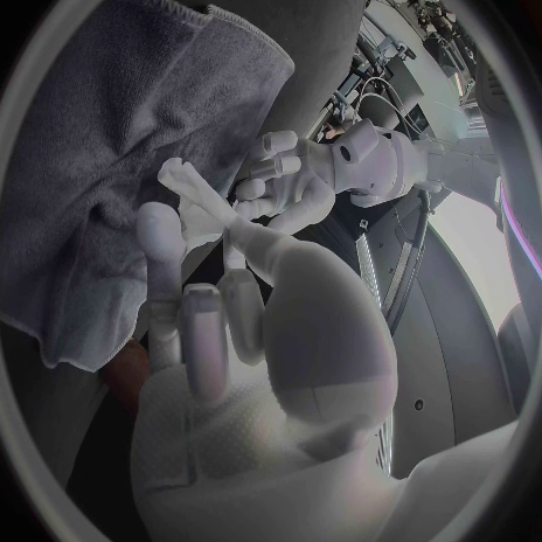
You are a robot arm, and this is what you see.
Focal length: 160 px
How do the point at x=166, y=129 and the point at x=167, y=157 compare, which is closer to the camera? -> The point at x=166, y=129.
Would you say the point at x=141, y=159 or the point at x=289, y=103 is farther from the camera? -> The point at x=289, y=103.
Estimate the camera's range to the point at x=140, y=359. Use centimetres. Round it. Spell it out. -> Eighteen centimetres.
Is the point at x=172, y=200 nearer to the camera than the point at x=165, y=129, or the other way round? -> The point at x=165, y=129.
